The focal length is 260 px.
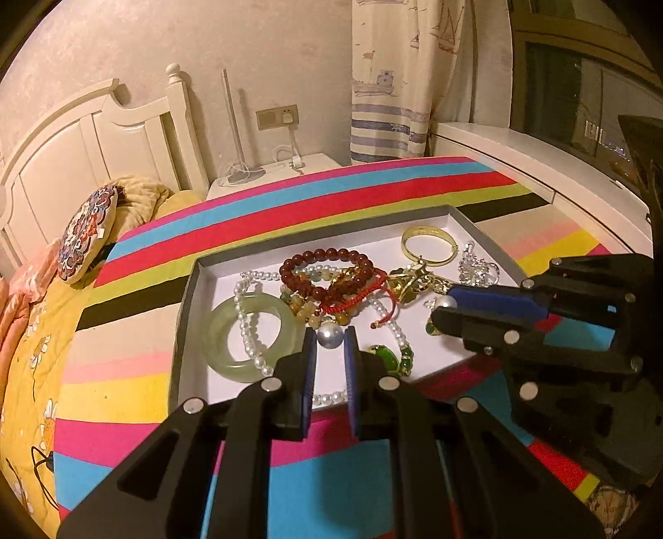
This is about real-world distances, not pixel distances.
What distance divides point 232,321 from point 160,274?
0.161 metres

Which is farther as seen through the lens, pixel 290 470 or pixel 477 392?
pixel 477 392

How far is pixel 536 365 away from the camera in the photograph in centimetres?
6.9

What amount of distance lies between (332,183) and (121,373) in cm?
40.9

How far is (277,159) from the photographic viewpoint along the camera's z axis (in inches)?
41.14

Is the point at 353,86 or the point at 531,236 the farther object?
the point at 353,86

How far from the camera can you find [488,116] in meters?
0.639

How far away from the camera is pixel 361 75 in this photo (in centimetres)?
67.9

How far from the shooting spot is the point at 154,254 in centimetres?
31.8

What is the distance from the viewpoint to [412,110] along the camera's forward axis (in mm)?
574

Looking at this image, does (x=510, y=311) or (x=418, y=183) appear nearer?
(x=510, y=311)

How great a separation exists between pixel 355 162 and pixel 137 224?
0.812m

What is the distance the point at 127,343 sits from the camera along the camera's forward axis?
0.199m

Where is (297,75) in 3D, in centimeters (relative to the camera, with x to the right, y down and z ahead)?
(-14.0, -82.6, 82.7)

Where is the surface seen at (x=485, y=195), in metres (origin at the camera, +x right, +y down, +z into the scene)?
(0.261, -0.131, 0.363)

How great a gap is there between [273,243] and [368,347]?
140 millimetres

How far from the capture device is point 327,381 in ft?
0.551
